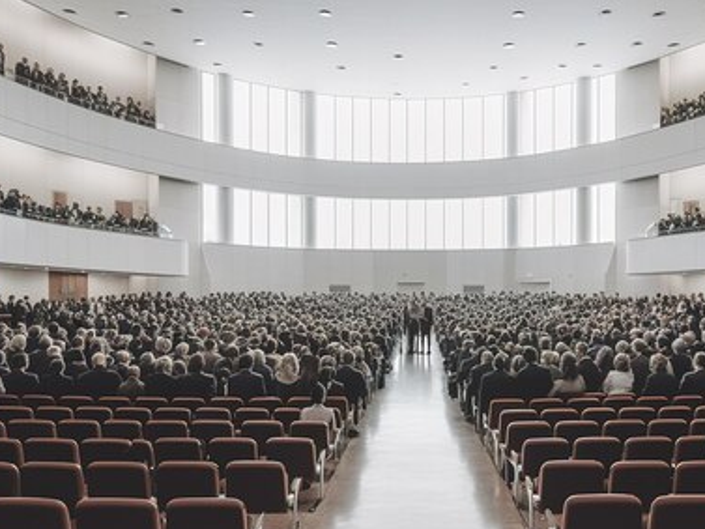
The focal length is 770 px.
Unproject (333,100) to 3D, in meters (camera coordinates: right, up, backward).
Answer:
(-1.04, 9.46, -44.29)

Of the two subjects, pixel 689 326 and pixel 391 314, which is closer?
pixel 689 326

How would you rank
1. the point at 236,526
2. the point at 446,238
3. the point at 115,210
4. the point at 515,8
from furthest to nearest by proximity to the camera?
the point at 446,238 > the point at 115,210 > the point at 515,8 > the point at 236,526

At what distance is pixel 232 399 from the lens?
387 inches

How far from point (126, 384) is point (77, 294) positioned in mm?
23247

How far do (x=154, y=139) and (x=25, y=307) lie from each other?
551 inches

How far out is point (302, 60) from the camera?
35.2m

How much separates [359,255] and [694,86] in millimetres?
20528

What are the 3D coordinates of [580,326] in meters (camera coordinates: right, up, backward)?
(5.56, -1.50, -18.38)

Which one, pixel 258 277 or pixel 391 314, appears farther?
pixel 258 277

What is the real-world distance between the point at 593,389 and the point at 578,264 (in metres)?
29.3

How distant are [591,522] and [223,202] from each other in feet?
122

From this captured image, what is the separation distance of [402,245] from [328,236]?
14.8ft

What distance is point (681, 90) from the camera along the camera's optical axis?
1331 inches

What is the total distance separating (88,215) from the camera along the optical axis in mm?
30290

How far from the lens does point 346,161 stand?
43.9 meters

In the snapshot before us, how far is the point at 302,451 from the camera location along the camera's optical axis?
7.21m

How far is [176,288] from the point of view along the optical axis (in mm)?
36751

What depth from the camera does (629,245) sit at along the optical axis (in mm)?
34469

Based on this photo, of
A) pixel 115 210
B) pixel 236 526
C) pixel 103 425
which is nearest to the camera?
pixel 236 526

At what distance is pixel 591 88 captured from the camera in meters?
37.4

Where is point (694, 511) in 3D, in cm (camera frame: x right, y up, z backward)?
(210, -152, -460)

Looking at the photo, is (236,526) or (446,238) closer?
(236,526)
